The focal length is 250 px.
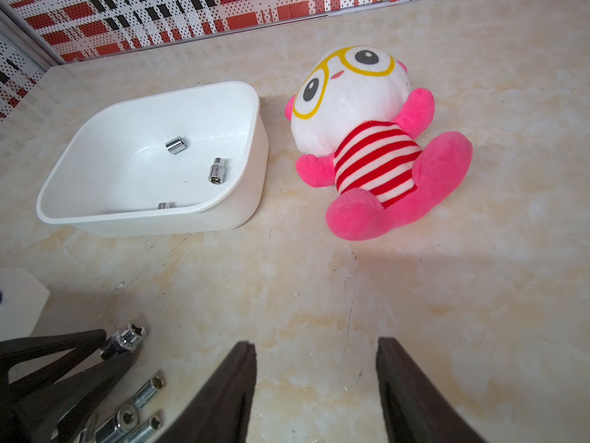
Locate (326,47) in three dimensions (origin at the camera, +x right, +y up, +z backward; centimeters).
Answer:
(5.3, 26.7, -40.1)

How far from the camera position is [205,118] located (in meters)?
0.335

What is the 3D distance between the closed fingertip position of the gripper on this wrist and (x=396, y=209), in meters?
0.138

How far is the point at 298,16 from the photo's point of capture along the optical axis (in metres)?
0.508

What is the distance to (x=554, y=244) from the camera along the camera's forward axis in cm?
19.4

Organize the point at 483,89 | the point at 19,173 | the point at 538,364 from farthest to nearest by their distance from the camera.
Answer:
the point at 19,173 > the point at 483,89 > the point at 538,364

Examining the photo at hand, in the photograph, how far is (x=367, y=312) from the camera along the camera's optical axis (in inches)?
8.29

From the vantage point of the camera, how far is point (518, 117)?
252 mm

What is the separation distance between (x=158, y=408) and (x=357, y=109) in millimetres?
292

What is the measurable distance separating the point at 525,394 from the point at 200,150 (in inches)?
15.86

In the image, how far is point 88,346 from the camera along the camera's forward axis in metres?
0.236

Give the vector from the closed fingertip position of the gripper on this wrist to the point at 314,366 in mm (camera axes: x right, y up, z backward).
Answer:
(10, -61, -108)

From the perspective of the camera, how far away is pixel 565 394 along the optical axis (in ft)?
0.510

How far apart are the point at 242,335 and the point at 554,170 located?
0.327m

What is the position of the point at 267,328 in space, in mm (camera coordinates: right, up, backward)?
(-24, -90, -227)

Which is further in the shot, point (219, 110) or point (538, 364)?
point (219, 110)

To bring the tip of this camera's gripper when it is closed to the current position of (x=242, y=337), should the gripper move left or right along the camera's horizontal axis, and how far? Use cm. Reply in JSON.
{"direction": "left", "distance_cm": 5.4}

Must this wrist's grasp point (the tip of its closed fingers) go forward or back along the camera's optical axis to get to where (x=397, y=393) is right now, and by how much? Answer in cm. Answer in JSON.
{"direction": "back", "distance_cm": 2.2}

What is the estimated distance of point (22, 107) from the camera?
579 mm

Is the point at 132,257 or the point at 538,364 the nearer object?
the point at 538,364

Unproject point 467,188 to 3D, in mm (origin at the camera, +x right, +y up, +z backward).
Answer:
(170, 30, -233)

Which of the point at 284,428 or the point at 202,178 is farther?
the point at 202,178

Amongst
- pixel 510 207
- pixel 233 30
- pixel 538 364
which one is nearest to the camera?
pixel 538 364

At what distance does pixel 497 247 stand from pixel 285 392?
213mm

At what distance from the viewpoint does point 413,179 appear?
0.612 ft

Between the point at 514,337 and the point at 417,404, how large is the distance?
179 mm

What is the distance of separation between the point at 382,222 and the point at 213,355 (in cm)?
18.4
